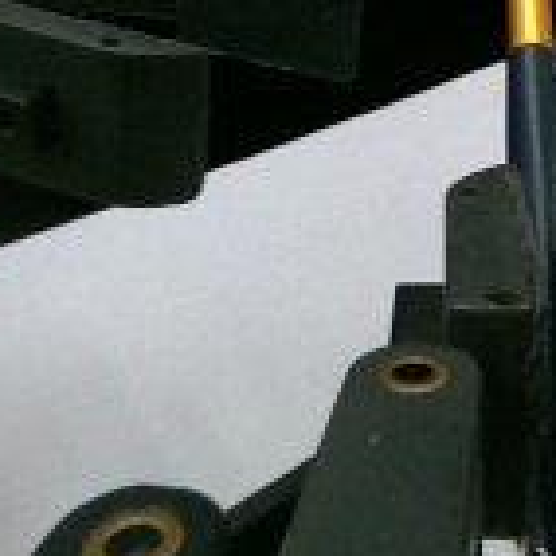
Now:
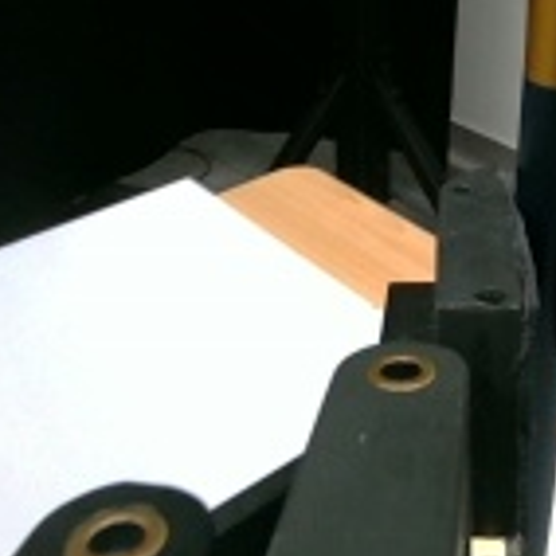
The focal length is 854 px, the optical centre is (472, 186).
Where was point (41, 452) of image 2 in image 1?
hidden
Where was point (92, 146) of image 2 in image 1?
hidden
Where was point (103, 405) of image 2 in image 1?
hidden
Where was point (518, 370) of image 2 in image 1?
on the gripper
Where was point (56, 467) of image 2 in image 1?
hidden
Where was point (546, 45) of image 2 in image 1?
moved
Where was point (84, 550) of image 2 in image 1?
on the gripper
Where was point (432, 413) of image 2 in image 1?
on the gripper
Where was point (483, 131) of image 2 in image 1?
out of view
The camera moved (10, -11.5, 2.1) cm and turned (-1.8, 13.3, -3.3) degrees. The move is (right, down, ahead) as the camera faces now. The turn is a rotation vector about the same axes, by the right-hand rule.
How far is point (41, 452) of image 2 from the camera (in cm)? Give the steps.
In image 1: hidden, so can't triangulate
Depth by eye ~ 38.4 cm
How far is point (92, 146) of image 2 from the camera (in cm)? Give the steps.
In image 1: hidden, so can't triangulate
Depth by eye ~ 134.3 cm
